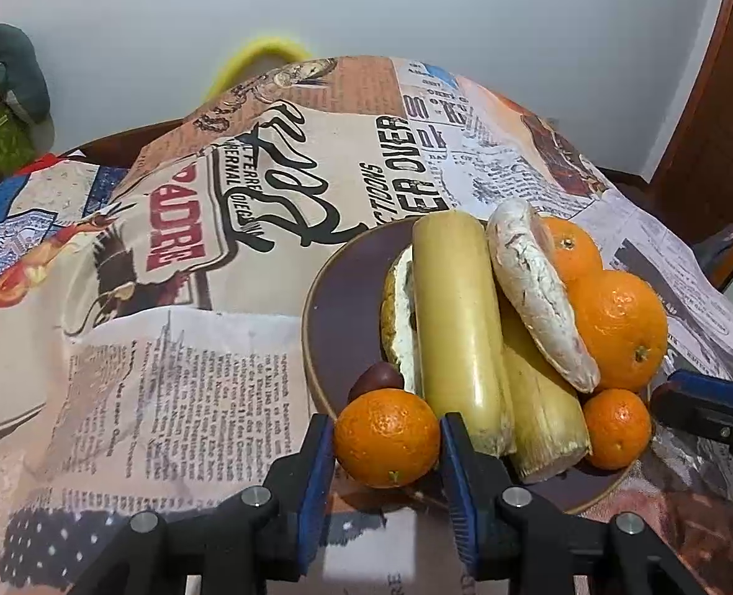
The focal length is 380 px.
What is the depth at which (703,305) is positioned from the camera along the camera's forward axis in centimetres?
26.9

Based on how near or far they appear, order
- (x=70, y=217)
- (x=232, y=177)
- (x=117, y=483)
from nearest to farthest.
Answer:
(x=117, y=483)
(x=232, y=177)
(x=70, y=217)

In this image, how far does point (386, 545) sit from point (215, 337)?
0.121 metres

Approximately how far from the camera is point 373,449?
0.101 metres

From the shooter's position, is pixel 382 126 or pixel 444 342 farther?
pixel 382 126

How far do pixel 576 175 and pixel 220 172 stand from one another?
400 millimetres

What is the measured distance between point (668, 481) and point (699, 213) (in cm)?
215.5

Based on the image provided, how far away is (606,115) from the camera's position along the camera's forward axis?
5.000 ft

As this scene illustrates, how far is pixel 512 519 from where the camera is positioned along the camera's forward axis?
0.217ft

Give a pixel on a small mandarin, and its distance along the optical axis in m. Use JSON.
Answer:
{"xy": [387, 443], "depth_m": 0.101}

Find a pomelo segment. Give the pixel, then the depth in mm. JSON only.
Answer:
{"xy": [538, 299], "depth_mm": 133}

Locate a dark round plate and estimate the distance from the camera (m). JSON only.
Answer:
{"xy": [337, 299], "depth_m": 0.189}

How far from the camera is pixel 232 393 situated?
6.25 inches

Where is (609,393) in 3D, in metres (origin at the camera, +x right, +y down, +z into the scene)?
(0.108, 0.041, 0.142)

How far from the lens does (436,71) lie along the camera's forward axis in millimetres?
562

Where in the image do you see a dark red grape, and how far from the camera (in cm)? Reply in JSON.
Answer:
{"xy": [378, 377], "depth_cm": 14.7}

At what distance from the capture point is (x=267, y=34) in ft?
3.470

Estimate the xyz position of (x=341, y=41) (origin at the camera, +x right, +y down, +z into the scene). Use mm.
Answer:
(-102, -914, 1139)

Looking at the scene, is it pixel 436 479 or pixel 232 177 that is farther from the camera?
pixel 232 177

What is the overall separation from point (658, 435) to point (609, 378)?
0.065 metres

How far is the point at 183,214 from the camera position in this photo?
24.8 cm
